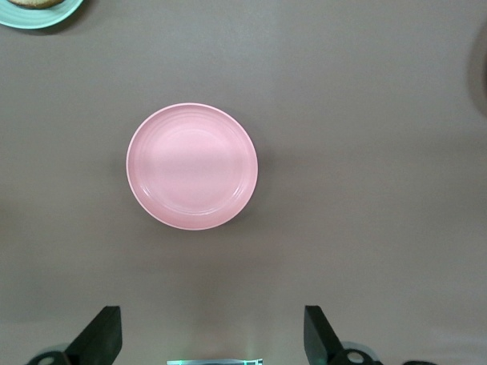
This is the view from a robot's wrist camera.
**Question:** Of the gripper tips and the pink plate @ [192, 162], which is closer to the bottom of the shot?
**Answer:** the gripper tips

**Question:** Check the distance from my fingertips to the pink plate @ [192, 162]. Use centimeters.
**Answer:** 34.3 cm

